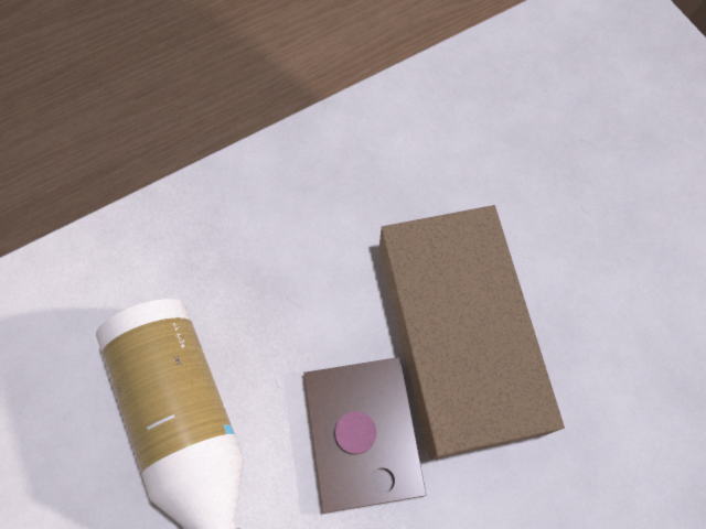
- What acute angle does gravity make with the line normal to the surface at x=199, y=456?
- 19 degrees
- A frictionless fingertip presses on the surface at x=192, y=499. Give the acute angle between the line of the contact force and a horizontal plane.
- 59 degrees
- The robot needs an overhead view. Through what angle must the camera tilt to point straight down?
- 20 degrees
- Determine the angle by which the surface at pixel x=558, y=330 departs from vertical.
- 90 degrees
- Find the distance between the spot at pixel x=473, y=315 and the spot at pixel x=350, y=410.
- 11 cm
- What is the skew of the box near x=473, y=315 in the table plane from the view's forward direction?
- 13 degrees
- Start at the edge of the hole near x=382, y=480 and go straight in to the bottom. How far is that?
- 1 cm
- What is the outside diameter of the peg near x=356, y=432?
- 3 cm
